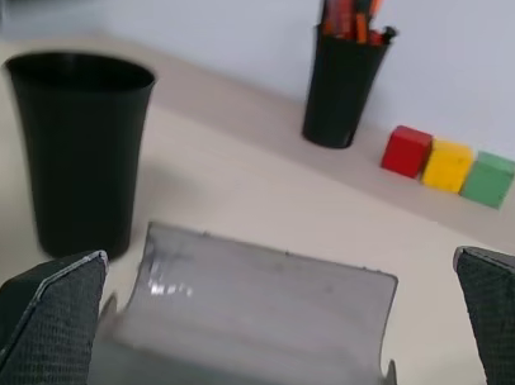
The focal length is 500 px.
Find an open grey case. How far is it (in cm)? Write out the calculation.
Pixel: (253, 342)
Edges: (107, 305), (396, 380)
Span in the image = sqrt((396 - 107)**2 + (380 - 305)**2) = 299 px
Real span ~ 15.9 cm
Depth = focal length * real span / span in the image = 500 * 15.9 / 299 = 26.6 cm
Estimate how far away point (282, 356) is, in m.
0.266
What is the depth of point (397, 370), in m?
0.272
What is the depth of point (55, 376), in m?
0.075
